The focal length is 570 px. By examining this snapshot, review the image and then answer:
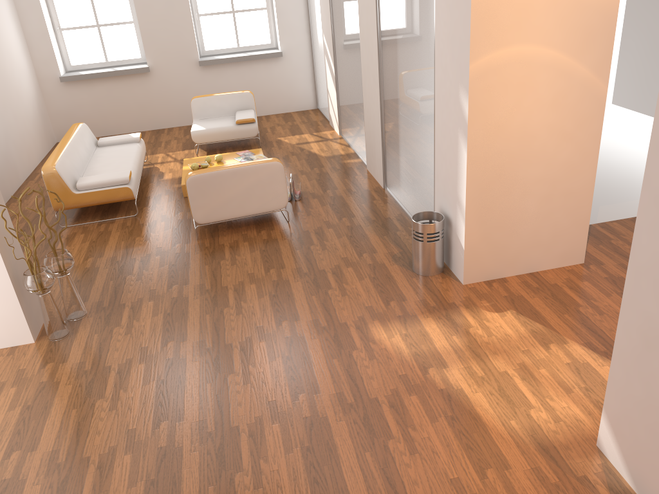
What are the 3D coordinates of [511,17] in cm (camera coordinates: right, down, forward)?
(112, -142, 351)

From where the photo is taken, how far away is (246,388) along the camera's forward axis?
11.4 ft

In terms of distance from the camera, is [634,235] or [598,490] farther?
[598,490]

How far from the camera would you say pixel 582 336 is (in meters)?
3.65

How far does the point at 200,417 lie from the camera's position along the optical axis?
3269 mm

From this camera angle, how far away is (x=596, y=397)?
10.4 feet

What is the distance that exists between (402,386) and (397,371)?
0.45ft

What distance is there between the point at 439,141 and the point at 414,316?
1.35 meters

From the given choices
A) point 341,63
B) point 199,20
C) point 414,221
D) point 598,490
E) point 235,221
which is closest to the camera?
point 598,490

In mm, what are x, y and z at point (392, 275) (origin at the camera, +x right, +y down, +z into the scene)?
(498, 227, 4529)

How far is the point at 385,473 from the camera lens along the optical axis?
282cm

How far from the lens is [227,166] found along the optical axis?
5221 millimetres

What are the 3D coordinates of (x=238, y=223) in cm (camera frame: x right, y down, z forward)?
(-91, -23, 569)

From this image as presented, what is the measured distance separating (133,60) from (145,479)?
787 cm

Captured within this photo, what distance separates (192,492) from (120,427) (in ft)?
2.32

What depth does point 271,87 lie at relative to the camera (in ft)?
31.1

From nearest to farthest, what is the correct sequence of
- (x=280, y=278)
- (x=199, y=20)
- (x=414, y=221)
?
(x=414, y=221)
(x=280, y=278)
(x=199, y=20)

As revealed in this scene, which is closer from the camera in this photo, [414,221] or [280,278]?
[414,221]

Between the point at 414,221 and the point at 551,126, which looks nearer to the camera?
the point at 551,126

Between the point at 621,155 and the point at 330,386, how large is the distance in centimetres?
756

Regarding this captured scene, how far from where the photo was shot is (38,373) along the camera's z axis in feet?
12.4

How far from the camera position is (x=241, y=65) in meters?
9.23

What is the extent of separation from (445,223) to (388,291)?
714 millimetres
